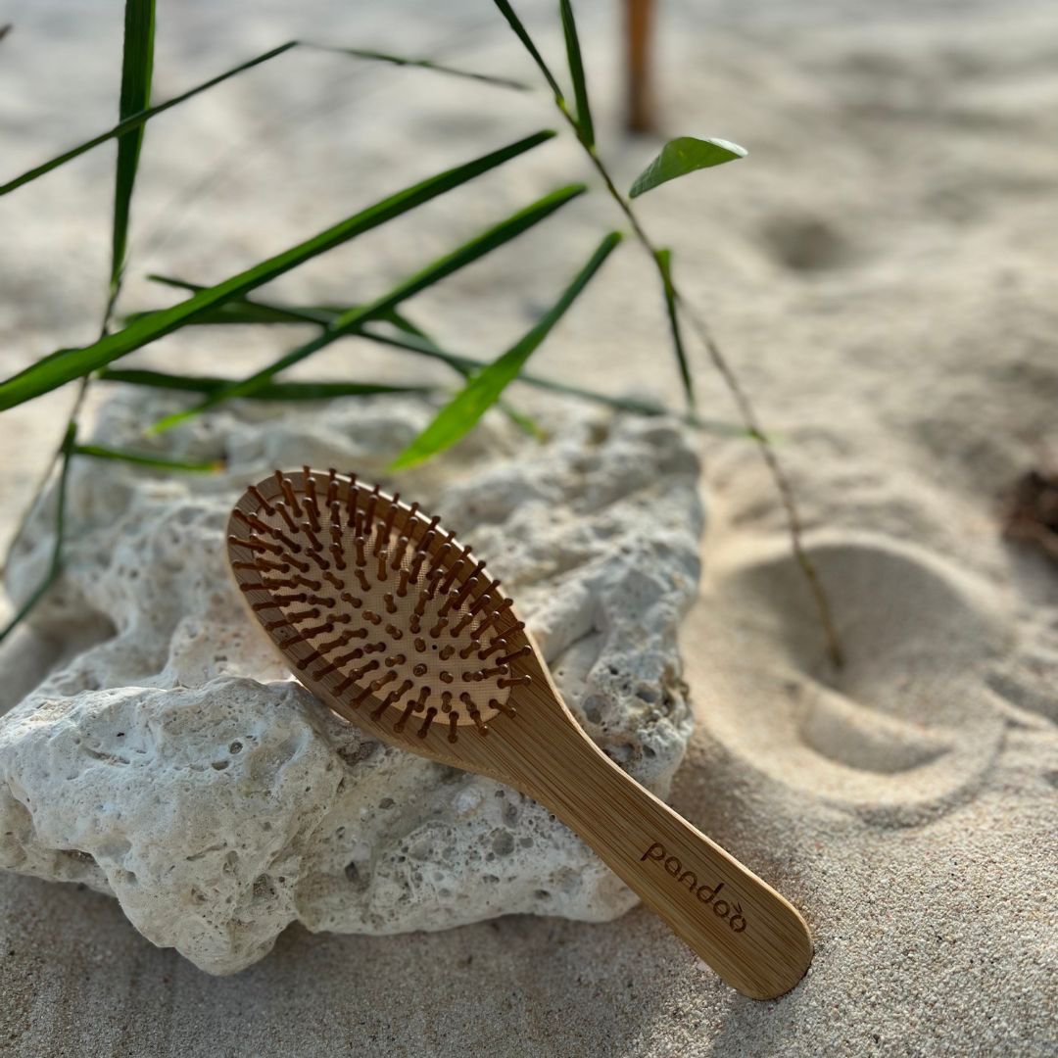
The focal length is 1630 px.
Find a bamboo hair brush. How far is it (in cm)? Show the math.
Location: (481, 699)
Opposite edges: (245, 492), (798, 979)
Apparent size = sqrt((798 - 245)^2 + (979 - 492)^2) = 737 px
Actual size: about 22.2 cm
Distance = focal length * actual size / apparent size = 1630 * 22.2 / 737 = 49.1 cm
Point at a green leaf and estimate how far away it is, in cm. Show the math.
Location: (392, 299)
Opposite edges: (154, 432), (585, 187)
Apparent size = sqrt((585 - 154)^2 + (432 - 187)^2) = 496 px
Actual size: about 16.0 cm
Distance = focal length * actual size / apparent size = 1630 * 16.0 / 496 = 52.6 cm
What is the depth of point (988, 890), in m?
0.498
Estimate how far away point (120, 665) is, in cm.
53.2
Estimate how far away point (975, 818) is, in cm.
52.5
